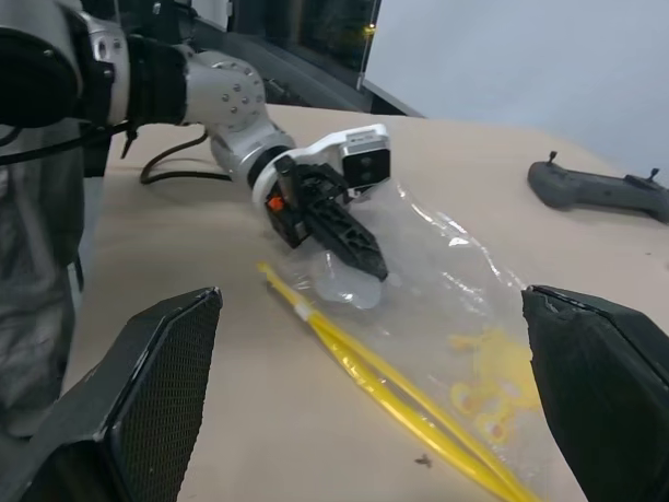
Relative to the camera, the point at (x=394, y=393) sits at a depth of 0.26m.
The camera's distance to the point at (x=129, y=334) comes out to 0.07m.
The camera sees the point at (x=587, y=185) at a depth of 0.53m.
Of the point at (x=117, y=353) and the point at (x=79, y=322), the lower depth value goes to the point at (x=117, y=353).
